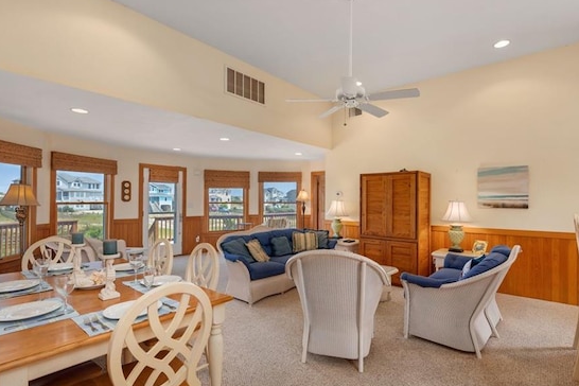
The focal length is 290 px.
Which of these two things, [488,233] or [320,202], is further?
[320,202]

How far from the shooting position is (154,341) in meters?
2.17

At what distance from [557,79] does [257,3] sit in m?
4.11

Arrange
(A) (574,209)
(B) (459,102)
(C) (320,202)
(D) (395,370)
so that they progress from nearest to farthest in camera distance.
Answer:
1. (D) (395,370)
2. (A) (574,209)
3. (B) (459,102)
4. (C) (320,202)

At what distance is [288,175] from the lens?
7956 millimetres

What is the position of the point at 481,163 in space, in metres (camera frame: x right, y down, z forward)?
(2.99, -0.45, 4.54)

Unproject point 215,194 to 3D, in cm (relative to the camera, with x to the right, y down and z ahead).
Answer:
(-195, 5, 785)

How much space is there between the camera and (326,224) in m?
6.75

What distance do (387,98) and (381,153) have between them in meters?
2.52

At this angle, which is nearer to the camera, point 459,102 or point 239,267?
point 239,267

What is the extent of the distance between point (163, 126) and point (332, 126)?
335 centimetres

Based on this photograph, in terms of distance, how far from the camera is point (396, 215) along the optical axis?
4.76 metres

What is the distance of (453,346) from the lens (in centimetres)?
266

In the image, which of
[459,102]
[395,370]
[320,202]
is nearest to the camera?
[395,370]

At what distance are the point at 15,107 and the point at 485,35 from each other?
5.77 meters

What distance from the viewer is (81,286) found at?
6.80ft

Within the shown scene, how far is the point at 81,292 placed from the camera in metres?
2.04

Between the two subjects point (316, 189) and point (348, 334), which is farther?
point (316, 189)

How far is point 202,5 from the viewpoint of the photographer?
3.10 m

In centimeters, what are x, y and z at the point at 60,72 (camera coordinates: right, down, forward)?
(-207, -109, 272)

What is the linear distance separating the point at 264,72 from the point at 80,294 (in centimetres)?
385

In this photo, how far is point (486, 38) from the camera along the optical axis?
12.2ft

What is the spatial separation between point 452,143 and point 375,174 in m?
1.32
